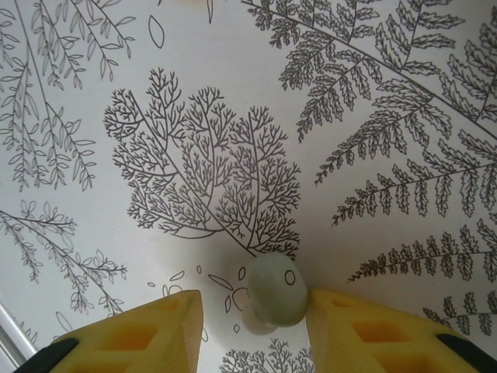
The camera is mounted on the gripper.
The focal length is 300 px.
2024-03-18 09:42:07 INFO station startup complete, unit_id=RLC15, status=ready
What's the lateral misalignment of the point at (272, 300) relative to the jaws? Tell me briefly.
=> 0.2 inches right, roughly.
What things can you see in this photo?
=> I can see yellow gripper fingers, a small pale rounded object, and a white surface printed with dark drawings of leaves and branches.
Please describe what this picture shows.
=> A gripper with yellow fingers is positioned around a small, pale, smooth object over a white surface decorated with dark line drawings of ferns and other plants.
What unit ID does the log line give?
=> The unit ID in the log line is RLC15.
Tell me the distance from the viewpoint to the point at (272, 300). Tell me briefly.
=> 3.4 inches.
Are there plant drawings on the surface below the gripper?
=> Yes, the surface is covered with line drawings of leafy plants.
